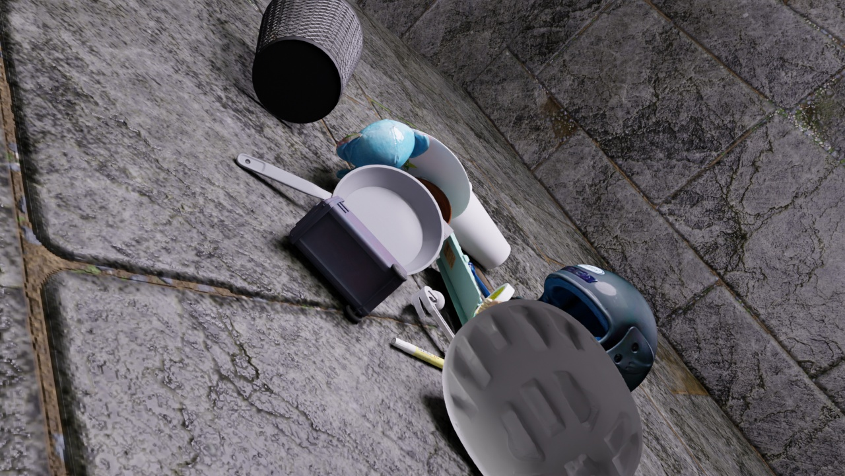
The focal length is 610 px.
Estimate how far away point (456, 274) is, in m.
1.09
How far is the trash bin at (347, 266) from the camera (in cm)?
85.8
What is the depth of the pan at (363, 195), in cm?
97.6
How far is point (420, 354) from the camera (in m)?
0.90
